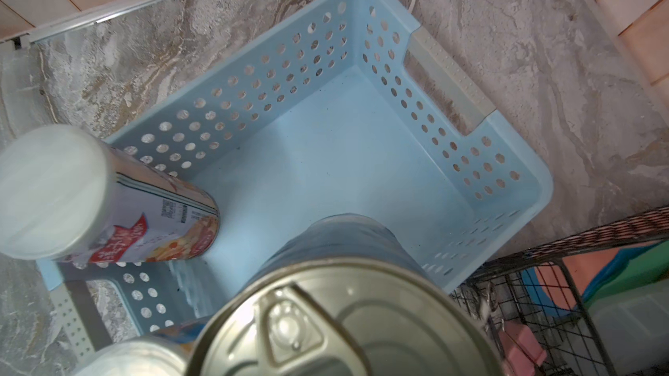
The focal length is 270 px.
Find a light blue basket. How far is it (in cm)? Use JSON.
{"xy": [306, 131], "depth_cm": 27.4}
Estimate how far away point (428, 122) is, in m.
0.242
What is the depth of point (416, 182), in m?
0.261
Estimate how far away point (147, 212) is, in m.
0.167
